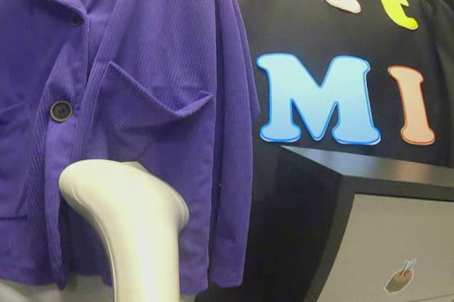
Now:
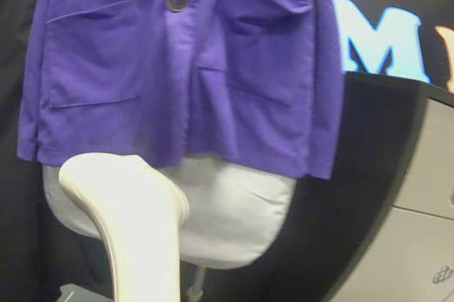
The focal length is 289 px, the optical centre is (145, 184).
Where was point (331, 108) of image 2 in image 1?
[237, 215]
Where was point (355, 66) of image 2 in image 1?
[298, 131]
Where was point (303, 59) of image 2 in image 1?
[198, 168]
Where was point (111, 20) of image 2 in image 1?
[6, 127]
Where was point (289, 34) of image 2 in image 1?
[183, 139]
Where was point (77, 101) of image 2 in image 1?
out of view
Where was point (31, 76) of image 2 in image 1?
out of view
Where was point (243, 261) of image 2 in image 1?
out of view
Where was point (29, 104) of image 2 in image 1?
out of view
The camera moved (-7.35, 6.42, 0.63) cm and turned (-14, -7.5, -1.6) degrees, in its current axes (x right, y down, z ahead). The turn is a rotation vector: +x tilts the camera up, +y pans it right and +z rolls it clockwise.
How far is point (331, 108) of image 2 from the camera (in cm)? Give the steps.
Same point in image 1: (237, 215)
Lens distortion: too large to triangulate
Depth by eye ≈ 25.3 cm
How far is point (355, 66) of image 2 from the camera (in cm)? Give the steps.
Same point in image 1: (298, 131)
Lens distortion: too large to triangulate
Depth by eye ≈ 57.8 cm
